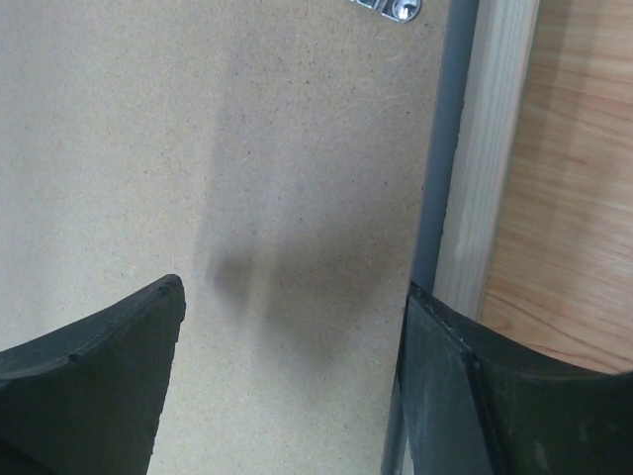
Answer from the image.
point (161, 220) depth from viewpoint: 7 inches
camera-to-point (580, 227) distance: 5 inches
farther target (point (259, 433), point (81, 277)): Point (81, 277)
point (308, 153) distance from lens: 6 inches
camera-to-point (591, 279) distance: 5 inches
